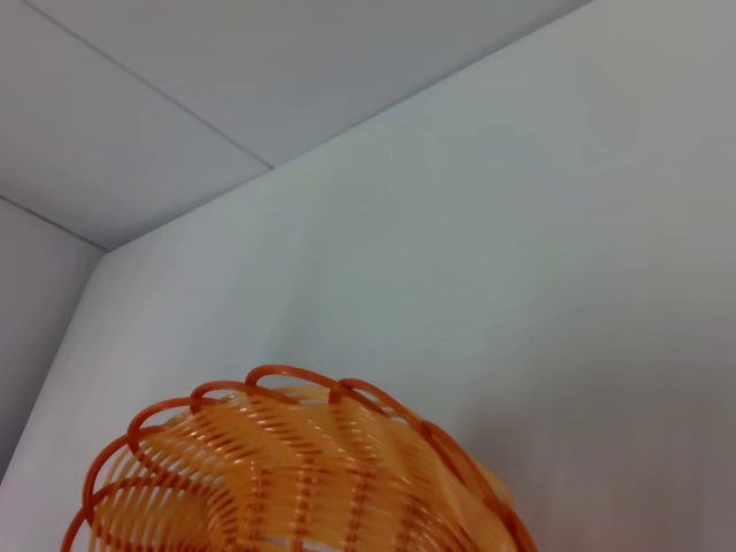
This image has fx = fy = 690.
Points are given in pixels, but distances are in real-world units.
**Question:** Can you measure the spot at pixel x=610, y=138 to the spot at pixel x=500, y=104?
**Answer:** approximately 3.7 inches

**Question:** In three-dimensional space, how far apart are the spot at pixel x=17, y=478 and the spot at pixel x=622, y=420?
**Answer:** approximately 28.6 inches

**Question:** How much farther off is the spot at pixel x=500, y=104 than the spot at pixel x=610, y=138?
**Answer:** approximately 3.1 inches

**Question:** What is the depth value of the spot at pixel x=375, y=181?
**Answer:** approximately 19.1 inches

**Question:** I'm wondering how far the spot at pixel x=189, y=263 is from the spot at pixel x=375, y=181.
**Answer:** approximately 10.9 inches

**Question:** Range to the spot at pixel x=189, y=263?
**Answer:** approximately 27.0 inches

**Question:** Identify whichever of the spot at pixel x=47, y=51 and the spot at pixel x=17, y=478 lies farther from the camera.
**Answer:** the spot at pixel x=17, y=478

